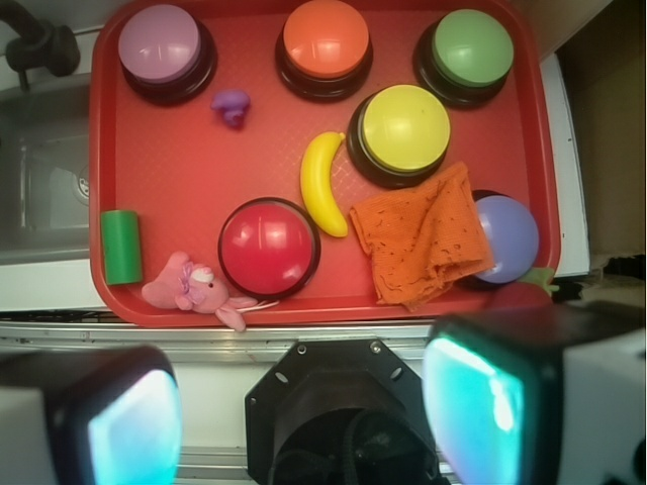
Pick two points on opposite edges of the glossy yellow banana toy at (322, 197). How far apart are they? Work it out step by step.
True size ≈ 8.3 cm
Opposite edges: (321, 134), (324, 232)
Size in the image = √((324 - 321)² + (232 - 134)²) = 98 px
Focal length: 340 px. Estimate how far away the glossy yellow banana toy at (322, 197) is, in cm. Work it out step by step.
Depth = focal length × true size / size in the image = 340 × 8.3 / 98 = 28.8 cm
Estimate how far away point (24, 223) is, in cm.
28.9
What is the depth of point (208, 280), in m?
0.272
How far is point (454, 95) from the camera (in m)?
0.288
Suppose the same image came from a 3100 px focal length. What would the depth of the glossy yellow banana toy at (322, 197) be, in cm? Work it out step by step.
Depth = focal length × true size / size in the image = 3100 × 8.3 / 98 = 262.6 cm
